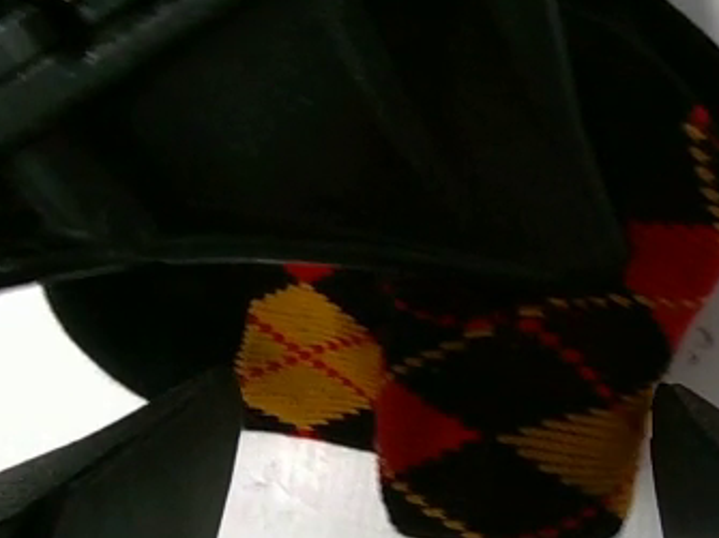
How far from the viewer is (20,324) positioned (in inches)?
9.54

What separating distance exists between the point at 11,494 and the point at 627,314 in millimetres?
95

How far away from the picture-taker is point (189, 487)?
128mm

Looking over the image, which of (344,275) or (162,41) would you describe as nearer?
(162,41)

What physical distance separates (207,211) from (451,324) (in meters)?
0.050

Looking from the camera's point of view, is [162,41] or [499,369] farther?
[499,369]

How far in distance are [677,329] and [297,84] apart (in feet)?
0.274

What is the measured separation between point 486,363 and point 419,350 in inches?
0.50

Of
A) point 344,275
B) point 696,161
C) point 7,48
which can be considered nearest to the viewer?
point 7,48

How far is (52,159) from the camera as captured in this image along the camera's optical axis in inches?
3.97

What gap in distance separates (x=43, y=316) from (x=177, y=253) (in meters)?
0.146

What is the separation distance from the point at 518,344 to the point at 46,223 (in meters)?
0.074

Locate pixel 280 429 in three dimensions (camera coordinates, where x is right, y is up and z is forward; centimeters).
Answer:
(-1.8, -3.7, 19.7)

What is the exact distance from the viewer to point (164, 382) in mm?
191

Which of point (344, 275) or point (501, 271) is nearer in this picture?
point (501, 271)

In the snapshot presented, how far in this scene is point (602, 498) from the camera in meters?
0.143

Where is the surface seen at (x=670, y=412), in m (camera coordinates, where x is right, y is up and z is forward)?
(0.051, -0.023, 0.131)

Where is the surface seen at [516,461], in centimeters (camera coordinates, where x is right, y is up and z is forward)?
(2.7, -3.4, 14.3)

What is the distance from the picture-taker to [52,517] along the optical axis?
0.089 meters

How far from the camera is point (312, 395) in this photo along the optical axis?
19.0 cm

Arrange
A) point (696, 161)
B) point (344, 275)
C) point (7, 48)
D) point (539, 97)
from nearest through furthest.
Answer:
point (7, 48) → point (539, 97) → point (696, 161) → point (344, 275)

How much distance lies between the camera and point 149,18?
0.092 m

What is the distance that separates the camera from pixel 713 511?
10.4cm
